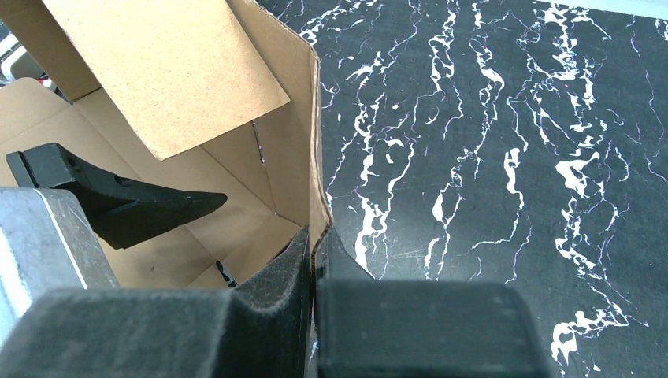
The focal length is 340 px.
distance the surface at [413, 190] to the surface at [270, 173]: 12.7 centimetres
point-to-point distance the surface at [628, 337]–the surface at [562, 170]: 14.1 centimetres
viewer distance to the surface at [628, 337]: 23.2 centimetres
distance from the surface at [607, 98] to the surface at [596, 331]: 25.2 centimetres
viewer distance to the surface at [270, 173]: 24.1 centimetres
